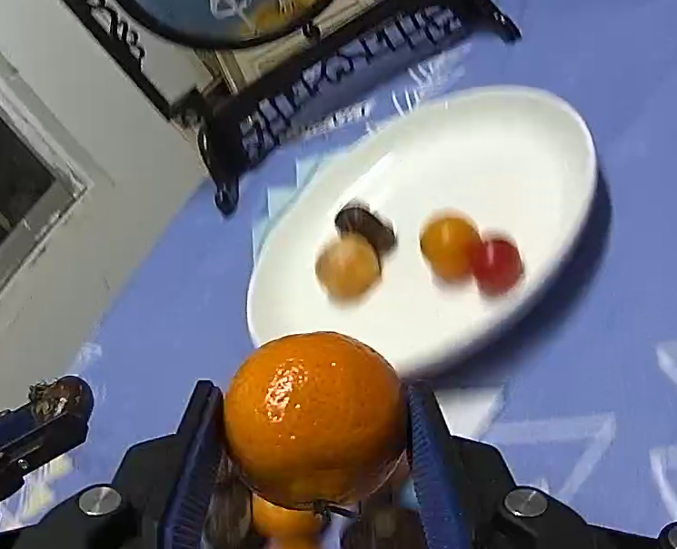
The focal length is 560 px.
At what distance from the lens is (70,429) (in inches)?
9.88

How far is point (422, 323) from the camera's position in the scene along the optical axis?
326mm

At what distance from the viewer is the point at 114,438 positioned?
0.438m

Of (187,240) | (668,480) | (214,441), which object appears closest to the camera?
(214,441)

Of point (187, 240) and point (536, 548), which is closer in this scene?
point (536, 548)

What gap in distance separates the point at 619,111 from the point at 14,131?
153.4 cm

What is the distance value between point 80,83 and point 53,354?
30.19 inches

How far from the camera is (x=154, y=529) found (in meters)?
0.074

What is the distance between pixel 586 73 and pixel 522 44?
127mm

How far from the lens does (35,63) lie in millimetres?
1322

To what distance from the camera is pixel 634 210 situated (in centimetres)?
29.0

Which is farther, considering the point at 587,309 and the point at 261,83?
the point at 261,83

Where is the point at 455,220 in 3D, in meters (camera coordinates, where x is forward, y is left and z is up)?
(0.319, -0.068, 0.031)

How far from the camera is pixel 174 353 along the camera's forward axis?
0.483 metres

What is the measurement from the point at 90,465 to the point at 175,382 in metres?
0.109

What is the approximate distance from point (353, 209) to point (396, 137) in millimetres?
108

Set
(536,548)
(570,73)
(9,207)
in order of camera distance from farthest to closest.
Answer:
1. (9,207)
2. (570,73)
3. (536,548)

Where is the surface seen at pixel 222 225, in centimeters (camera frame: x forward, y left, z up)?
(62.9, 13.3, 5.6)

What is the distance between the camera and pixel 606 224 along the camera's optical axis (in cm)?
29.8

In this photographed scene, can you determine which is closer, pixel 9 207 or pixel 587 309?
pixel 587 309

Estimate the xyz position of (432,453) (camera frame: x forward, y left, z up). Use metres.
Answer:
(0.097, -0.017, -0.033)

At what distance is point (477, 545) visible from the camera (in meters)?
0.074

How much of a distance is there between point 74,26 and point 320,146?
1.222 meters
